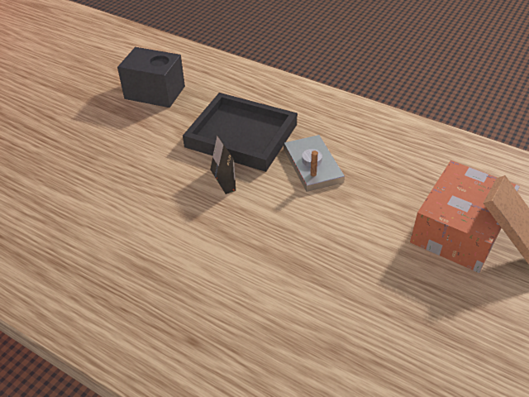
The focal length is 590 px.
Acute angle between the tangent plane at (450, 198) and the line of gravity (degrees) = 90
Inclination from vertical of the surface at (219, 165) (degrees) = 15
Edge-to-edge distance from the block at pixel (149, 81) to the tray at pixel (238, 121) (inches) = 2.4
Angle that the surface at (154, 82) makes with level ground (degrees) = 90
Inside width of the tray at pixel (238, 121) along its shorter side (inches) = 3.3
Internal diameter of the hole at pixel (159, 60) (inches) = 1.0
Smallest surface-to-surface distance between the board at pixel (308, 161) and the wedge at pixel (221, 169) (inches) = 3.1
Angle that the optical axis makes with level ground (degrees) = 46
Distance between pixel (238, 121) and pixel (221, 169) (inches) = 4.2
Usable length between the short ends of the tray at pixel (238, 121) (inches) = 3.9
